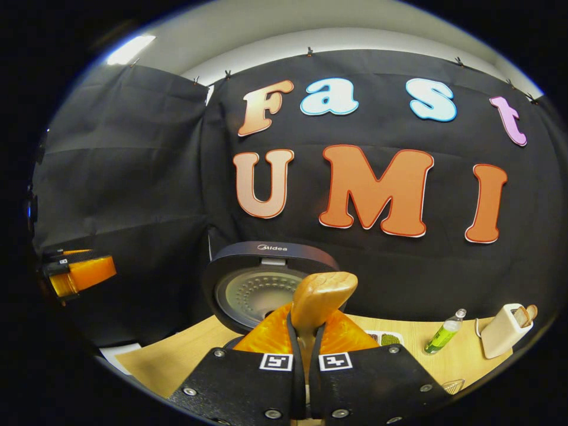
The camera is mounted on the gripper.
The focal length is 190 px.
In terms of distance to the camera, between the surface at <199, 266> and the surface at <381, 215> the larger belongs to the surface at <199, 266>.
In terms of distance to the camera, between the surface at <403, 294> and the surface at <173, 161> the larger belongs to the surface at <173, 161>.
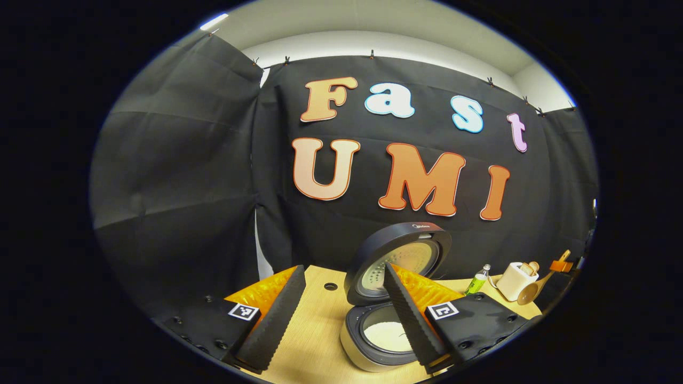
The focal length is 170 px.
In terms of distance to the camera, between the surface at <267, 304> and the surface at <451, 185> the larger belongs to the surface at <451, 185>.
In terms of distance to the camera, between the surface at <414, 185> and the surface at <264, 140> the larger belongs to the surface at <264, 140>.
